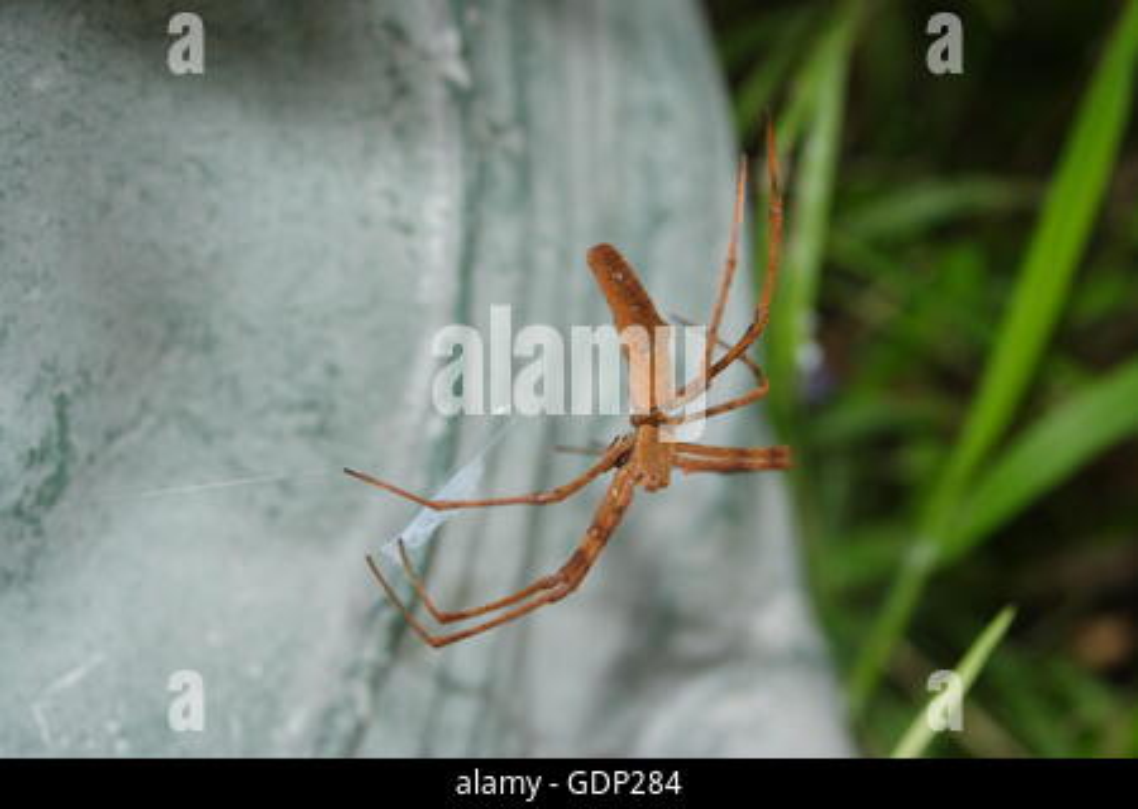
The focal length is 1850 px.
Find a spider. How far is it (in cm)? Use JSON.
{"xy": [643, 438], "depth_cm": 15.0}
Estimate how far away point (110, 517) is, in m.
0.131
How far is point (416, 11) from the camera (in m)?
0.138
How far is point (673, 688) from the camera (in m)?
0.163
